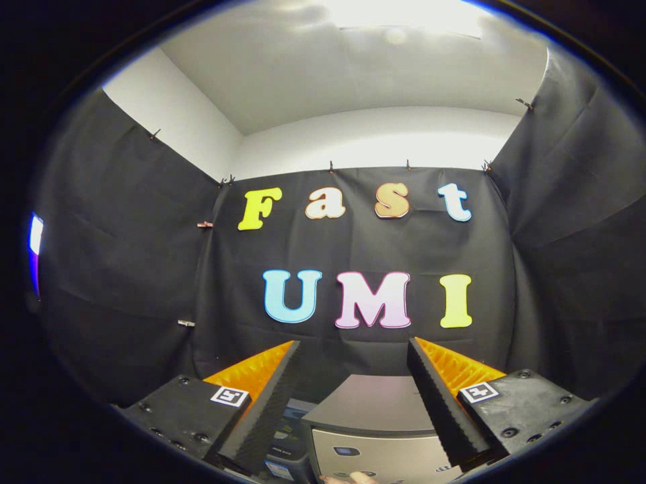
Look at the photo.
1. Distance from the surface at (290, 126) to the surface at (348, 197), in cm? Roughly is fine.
I get 224 centimetres.
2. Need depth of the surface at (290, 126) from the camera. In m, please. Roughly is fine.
2.71 metres from the camera.
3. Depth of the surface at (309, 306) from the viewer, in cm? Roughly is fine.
Its depth is about 101 centimetres.
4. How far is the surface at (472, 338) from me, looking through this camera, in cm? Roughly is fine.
Around 73 centimetres.
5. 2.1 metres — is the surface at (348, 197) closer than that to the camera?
Yes.
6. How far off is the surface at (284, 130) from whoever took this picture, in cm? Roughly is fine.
It's about 270 centimetres away.
